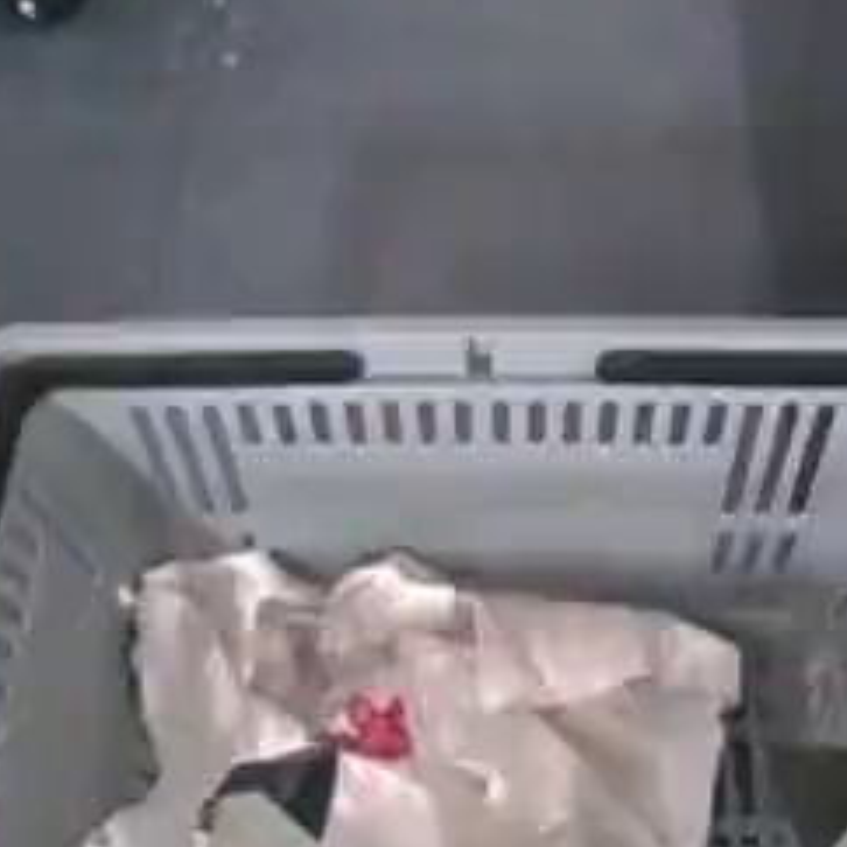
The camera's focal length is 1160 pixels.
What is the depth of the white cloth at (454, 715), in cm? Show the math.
True span ≈ 26.9 cm
Opposite edges: (146, 708), (720, 722)
Span in the image = sqrt((720 - 146)^2 + (722 - 708)^2) = 574 px
Depth = focal length * true span / span in the image = 1160 * 26.9 / 574 = 54.4 cm
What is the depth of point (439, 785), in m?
0.526
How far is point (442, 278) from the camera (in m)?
0.749
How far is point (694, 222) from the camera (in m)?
0.769
